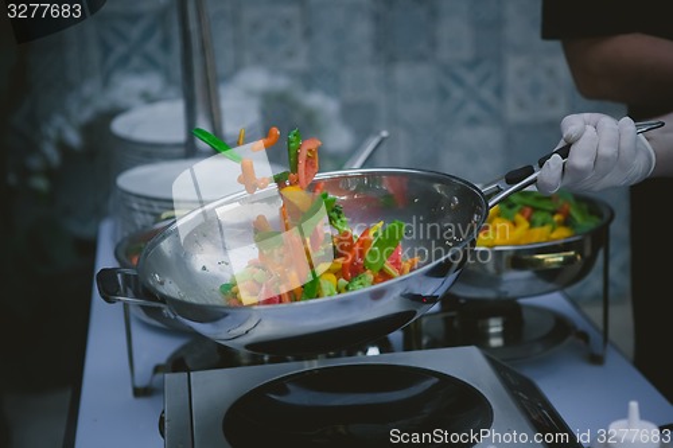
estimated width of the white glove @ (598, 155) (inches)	3.5
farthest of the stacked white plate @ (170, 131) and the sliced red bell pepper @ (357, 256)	stacked white plate
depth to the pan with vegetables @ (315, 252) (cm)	148.2
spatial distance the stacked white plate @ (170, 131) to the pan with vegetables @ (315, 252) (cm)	100.6
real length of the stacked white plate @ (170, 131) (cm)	24.2
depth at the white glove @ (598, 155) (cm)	171.7
